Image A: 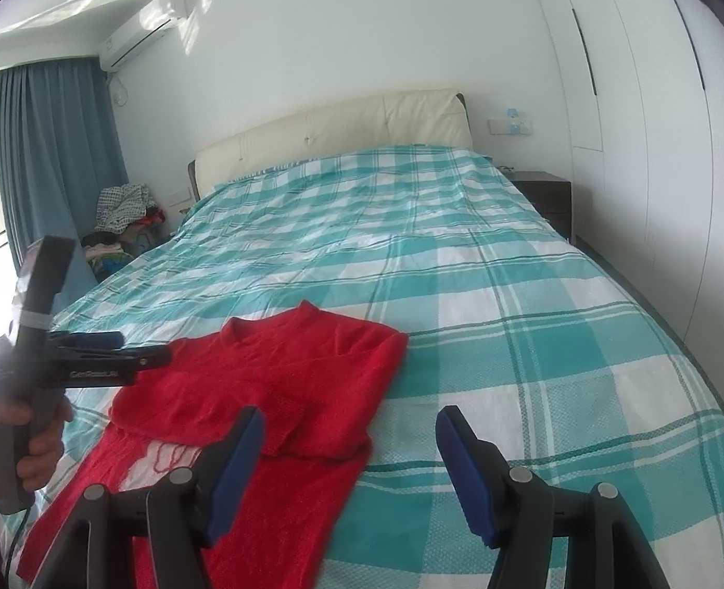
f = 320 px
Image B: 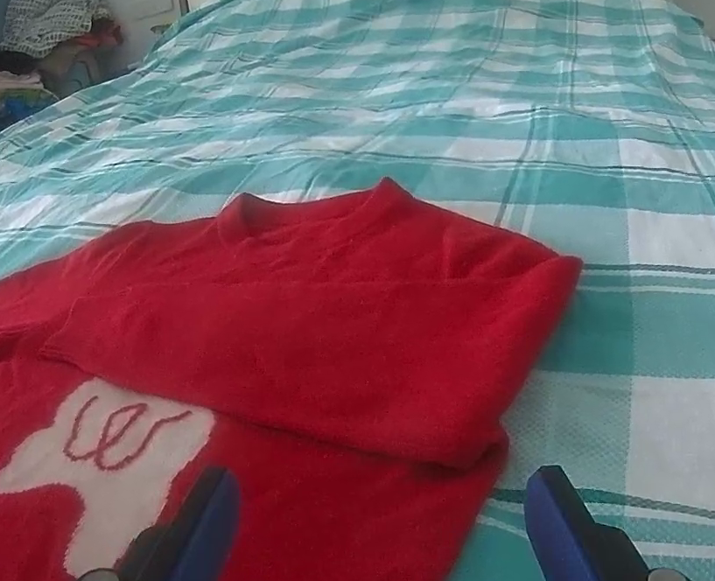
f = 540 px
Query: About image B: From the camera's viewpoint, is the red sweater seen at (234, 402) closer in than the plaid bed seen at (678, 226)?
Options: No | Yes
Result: Yes
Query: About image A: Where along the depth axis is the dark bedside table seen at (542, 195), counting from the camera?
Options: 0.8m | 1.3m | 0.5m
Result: 1.3m
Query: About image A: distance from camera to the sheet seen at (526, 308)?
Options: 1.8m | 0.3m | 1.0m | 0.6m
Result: 0.3m
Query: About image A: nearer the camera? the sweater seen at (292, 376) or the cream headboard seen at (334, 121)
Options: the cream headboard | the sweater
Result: the sweater
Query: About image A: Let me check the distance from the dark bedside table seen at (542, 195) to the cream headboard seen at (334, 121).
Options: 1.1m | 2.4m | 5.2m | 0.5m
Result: 1.1m
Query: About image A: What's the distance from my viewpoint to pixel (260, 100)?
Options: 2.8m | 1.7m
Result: 1.7m
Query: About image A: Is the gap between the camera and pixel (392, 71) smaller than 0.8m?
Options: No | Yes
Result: No
